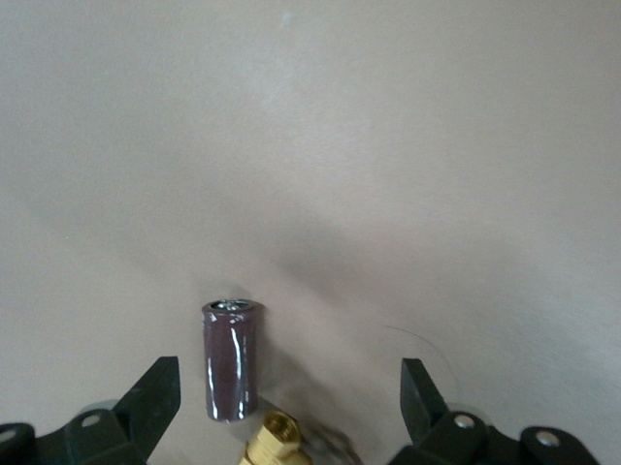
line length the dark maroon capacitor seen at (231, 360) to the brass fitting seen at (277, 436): 1.9 inches
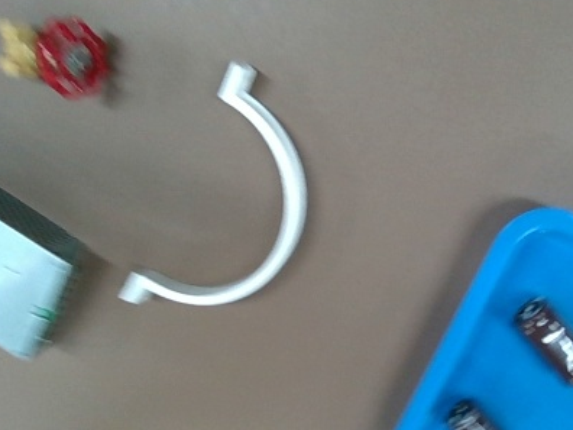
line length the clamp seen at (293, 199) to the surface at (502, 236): 5.6 inches
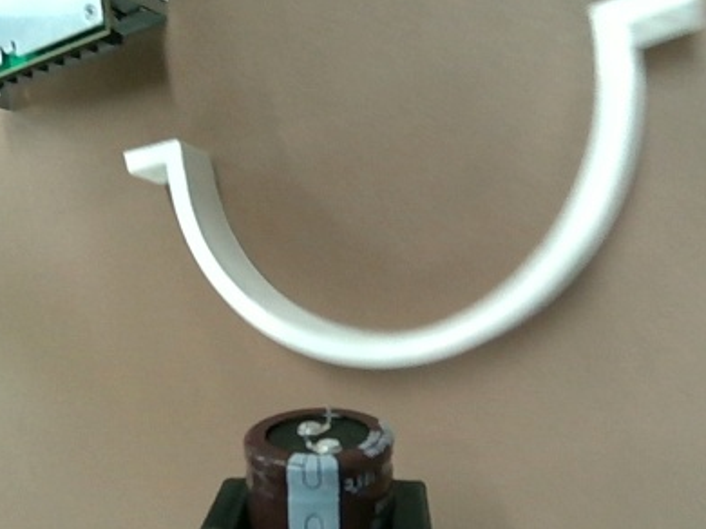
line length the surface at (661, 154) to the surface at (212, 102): 6.5 inches
